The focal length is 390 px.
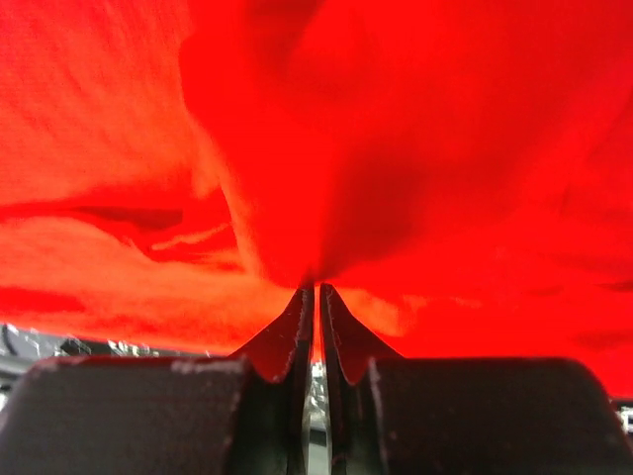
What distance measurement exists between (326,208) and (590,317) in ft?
0.327

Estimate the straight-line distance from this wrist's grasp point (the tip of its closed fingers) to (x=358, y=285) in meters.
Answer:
0.019

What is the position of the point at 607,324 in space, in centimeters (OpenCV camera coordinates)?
(10.0, 2.9, 13.3)

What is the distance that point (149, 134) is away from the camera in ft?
0.461

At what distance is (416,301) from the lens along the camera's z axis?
15.3 cm

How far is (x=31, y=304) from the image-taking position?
27.8cm

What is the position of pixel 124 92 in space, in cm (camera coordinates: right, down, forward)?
(-6.7, -5.1, 13.2)

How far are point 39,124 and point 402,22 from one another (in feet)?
0.485

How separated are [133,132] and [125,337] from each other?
162 millimetres

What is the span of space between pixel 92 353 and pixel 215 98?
313 millimetres

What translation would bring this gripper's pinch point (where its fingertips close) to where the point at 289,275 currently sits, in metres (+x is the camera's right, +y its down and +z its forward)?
(-0.011, -0.006, 0.007)

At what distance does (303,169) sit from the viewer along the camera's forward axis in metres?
0.130

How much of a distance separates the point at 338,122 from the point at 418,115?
0.077ft

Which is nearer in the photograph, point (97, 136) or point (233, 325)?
point (97, 136)

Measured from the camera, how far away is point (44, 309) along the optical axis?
0.274m

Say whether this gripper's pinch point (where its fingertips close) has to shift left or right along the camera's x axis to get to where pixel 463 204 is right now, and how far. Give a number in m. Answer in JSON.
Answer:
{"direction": "right", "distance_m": 0.047}

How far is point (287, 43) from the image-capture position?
0.344ft

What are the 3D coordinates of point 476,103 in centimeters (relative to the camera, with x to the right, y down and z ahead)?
(4.1, -3.6, 10.1)

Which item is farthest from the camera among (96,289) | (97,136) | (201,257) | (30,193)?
(96,289)

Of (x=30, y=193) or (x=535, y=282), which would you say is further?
(x=30, y=193)

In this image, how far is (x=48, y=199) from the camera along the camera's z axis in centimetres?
18.9

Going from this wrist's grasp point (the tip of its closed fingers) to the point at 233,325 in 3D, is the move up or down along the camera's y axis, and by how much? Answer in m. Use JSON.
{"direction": "down", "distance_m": 0.027}

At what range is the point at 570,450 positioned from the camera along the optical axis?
29 mm

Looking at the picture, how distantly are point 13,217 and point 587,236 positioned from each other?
26.5cm

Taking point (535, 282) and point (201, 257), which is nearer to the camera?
point (535, 282)

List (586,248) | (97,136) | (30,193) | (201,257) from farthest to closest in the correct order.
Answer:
(30,193)
(201,257)
(97,136)
(586,248)

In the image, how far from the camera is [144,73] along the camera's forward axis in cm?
12.4
